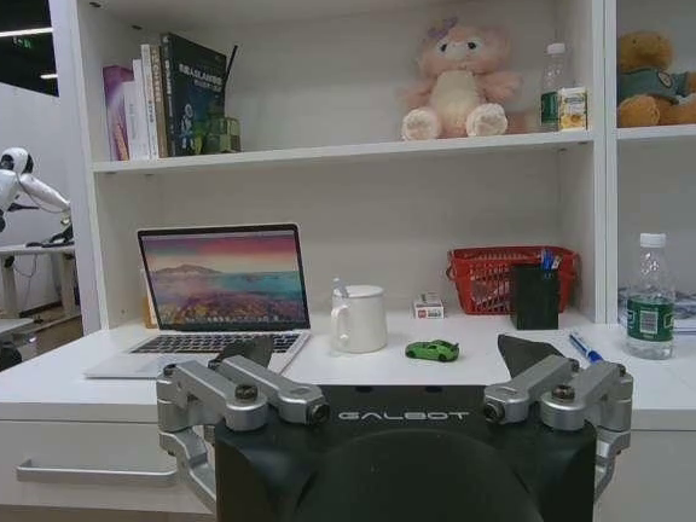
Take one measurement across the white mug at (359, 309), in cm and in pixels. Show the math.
Actual span ≈ 10.8 cm
Endpoints: (359, 285), (359, 352)
Apparent span = 352 − 285 = 67 px
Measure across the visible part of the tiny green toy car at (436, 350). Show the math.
Actual span ≈ 8.1 cm
Endpoints: (406, 346), (458, 353)
Apparent span = √((458 − 406)² + (353 − 346)²) = 52 px
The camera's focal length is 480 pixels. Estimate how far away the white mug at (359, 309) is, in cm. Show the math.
Depth = focal length × actual span / apparent span = 480 × 10.8 / 67 = 77.4 cm
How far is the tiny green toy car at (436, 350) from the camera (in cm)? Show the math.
Depth = focal length × actual span / apparent span = 480 × 8.1 / 52 = 74.8 cm
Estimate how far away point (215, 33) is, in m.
1.131
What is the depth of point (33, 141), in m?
4.588
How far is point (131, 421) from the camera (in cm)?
61.2
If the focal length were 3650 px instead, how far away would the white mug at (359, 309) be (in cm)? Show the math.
Depth = focal length × actual span / apparent span = 3650 × 10.8 / 67 = 588.4 cm
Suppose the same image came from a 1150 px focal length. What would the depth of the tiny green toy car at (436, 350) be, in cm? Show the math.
Depth = focal length × actual span / apparent span = 1150 × 8.1 / 52 = 179.1 cm
